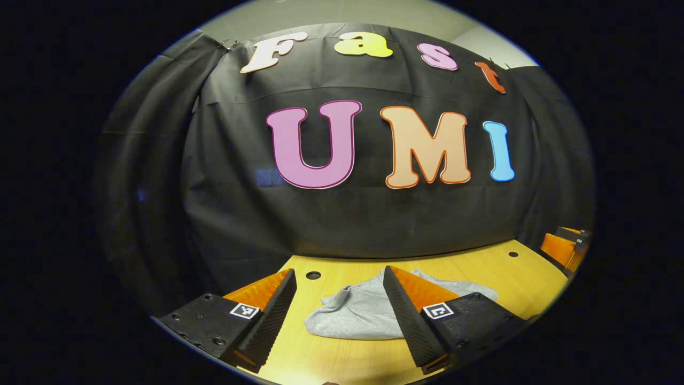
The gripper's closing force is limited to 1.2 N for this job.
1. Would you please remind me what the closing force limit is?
1.2 N
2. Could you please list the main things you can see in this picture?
Gripper jaws, grey cloth, table, colourful letters, black curtain
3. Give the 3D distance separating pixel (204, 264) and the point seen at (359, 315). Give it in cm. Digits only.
64.9
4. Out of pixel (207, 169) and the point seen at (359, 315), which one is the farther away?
pixel (207, 169)
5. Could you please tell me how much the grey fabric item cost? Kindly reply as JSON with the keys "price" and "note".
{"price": null, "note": "The price can't be told from the photo."}
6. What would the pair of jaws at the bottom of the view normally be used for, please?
Gripping and picking up objects
